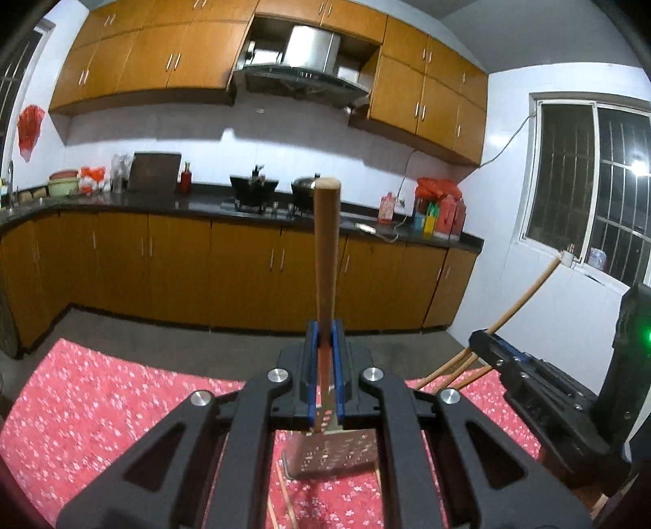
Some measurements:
Query: Estimate the distance between the camera and the point at (258,155). Use metres. Number only.
Result: 1.62
Query: Estimate the distance between the camera and the point at (227,255). Use metres. Number only.
Result: 1.26
Query: Estimate the distance between the camera and the point at (386,126). Use metres. Number only.
Result: 1.49
Query: Estimate the distance between the camera and the point at (236,105). Use metres. Number only.
Result: 1.45
Query: Estimate the distance between the camera and the point at (429,400). Use metres. Number only.
Result: 0.07
Query: Estimate the distance between the camera and the point at (293,444). Use metres. Number only.
Result: 0.22
Query: How far is the point at (237,353) from where the picture was taken in metres? Number only.
Result: 1.30
Query: So how far is the point at (258,155) from the point at (293,444) in metres? Number only.
Result: 1.77
